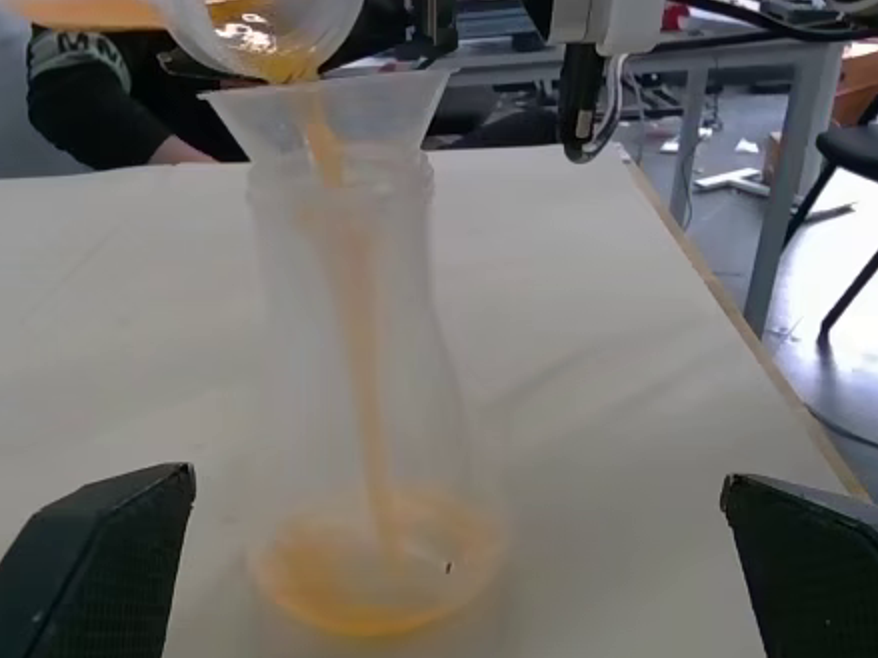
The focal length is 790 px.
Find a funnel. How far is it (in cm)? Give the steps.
Pixel: (411, 99)
Edges: (227, 125), (434, 107)
Size in the image = √((434 − 227)² + (125 − 107)²) = 208 px
Real size ≈ 4.6 cm
Distance from the camera = focal length × real size ÷ size in the image = 790 × 4.6 ÷ 208 = 17.5 cm
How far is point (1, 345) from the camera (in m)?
0.45
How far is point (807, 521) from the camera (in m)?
0.08
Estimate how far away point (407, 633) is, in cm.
24.1
